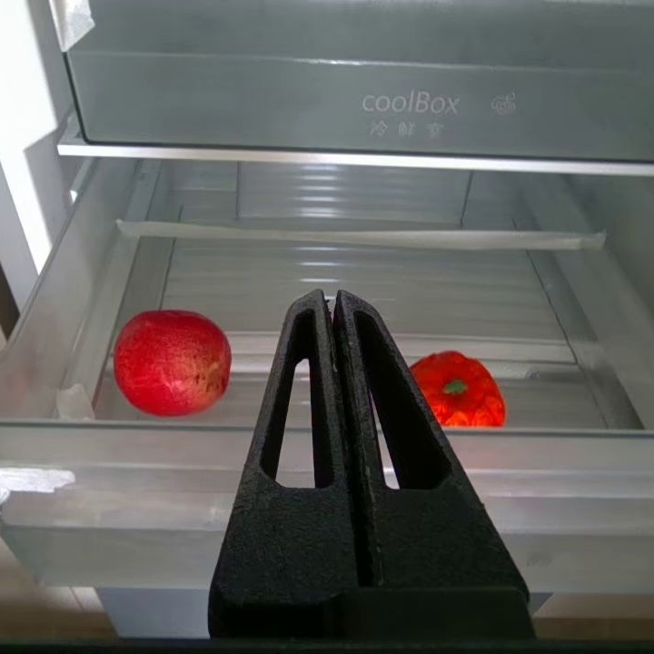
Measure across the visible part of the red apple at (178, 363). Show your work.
Real span ≈ 8.5 cm
Edges: (114, 363), (230, 363)
Span in pixels = 230 − 114 = 116 px
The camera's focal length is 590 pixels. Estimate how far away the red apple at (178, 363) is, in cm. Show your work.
Depth = focal length × real span ÷ span in pixels = 590 × 8.5 ÷ 116 = 43.2 cm
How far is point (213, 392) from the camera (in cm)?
44.7
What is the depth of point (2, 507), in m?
0.313
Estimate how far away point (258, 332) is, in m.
0.509
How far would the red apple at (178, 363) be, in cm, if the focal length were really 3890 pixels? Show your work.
Depth = focal length × real span ÷ span in pixels = 3890 × 8.5 ÷ 116 = 285.0 cm
